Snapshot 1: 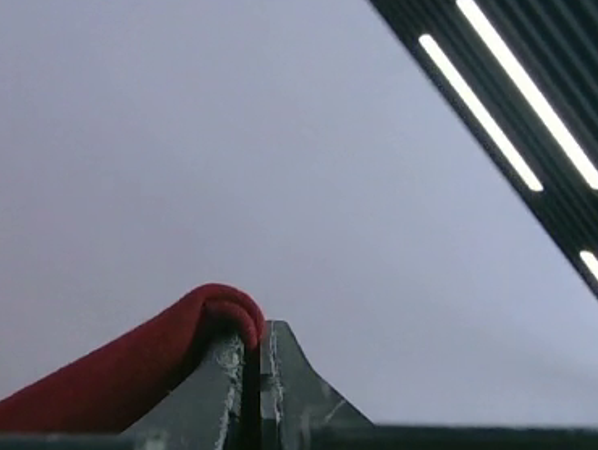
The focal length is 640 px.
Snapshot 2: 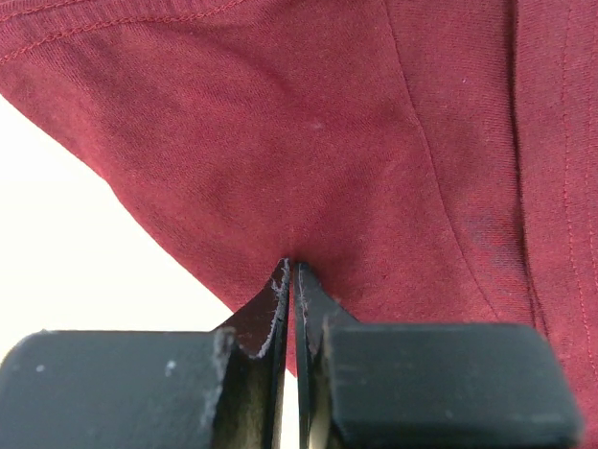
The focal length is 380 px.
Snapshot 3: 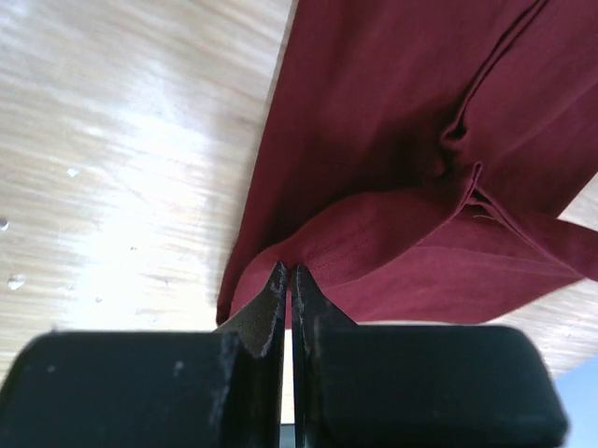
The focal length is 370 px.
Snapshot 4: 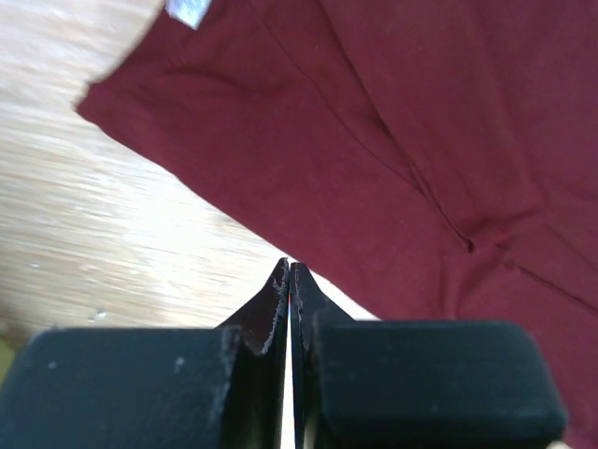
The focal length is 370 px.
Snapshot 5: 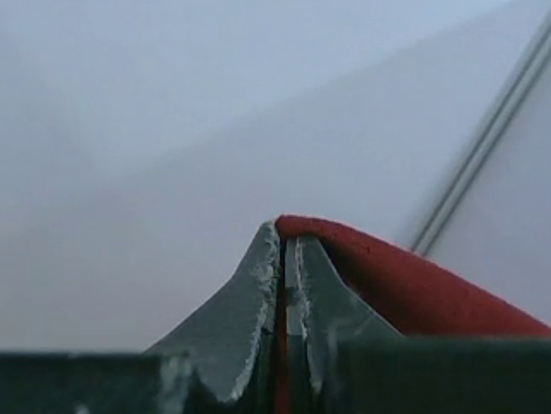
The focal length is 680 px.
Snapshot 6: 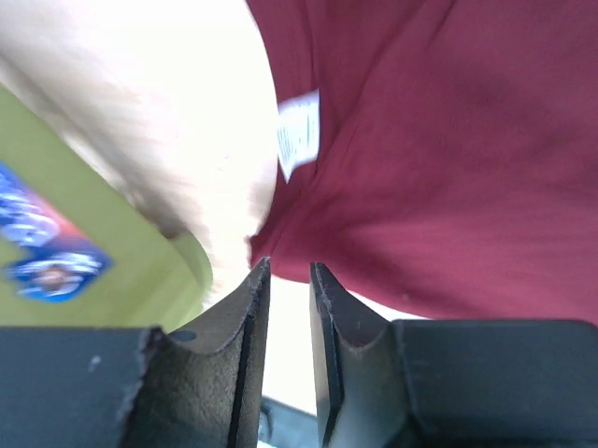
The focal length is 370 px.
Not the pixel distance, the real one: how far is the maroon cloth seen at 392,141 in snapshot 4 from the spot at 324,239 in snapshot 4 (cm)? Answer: 7.9 centimeters.
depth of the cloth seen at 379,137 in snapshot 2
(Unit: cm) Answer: 11.9 centimeters.
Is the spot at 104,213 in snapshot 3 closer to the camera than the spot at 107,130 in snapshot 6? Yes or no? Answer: Yes.
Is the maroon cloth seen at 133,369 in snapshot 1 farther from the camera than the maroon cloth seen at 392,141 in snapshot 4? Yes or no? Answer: No.
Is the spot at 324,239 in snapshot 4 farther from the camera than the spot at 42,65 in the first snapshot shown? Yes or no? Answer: No.
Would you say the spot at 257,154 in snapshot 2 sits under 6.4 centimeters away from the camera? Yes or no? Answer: No.
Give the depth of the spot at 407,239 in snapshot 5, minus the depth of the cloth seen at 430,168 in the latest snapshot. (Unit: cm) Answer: 97.6 centimeters.
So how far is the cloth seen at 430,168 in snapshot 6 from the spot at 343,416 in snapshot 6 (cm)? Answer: 14.0 centimeters.
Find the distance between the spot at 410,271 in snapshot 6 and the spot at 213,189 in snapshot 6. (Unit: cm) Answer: 14.0 centimeters.
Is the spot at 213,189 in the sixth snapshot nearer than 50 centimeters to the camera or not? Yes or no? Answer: Yes.
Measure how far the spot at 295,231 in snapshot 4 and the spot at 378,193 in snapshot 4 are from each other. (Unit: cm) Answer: 6.2 centimeters.
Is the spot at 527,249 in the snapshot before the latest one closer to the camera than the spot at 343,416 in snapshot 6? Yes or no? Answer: No.
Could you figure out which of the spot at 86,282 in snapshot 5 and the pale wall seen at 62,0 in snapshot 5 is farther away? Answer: The spot at 86,282 in snapshot 5.
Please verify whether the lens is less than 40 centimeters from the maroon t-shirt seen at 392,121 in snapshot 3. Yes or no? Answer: Yes.
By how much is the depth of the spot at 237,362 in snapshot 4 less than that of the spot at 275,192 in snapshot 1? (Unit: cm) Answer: 65.6 centimeters.
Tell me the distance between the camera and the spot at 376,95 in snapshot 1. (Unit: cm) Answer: 69.0 centimeters.
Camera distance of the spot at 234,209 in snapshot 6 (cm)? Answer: 25.6 centimeters.
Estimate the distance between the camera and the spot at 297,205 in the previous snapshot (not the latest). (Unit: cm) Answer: 98.5 centimeters.
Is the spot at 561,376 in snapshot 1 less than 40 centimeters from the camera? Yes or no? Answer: No.
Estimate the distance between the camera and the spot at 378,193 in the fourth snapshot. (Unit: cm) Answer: 24.3 centimeters.
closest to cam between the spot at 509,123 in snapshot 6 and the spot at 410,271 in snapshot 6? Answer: The spot at 509,123 in snapshot 6.
